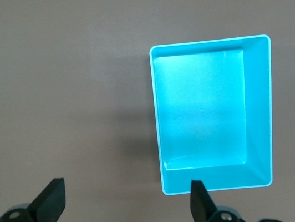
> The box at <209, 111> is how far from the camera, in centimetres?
54.3
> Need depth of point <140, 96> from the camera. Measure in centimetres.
53.7
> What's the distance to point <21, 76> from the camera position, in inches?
20.8
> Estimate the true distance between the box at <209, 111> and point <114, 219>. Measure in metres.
0.386
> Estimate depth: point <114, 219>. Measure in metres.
0.592
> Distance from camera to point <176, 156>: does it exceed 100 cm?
no
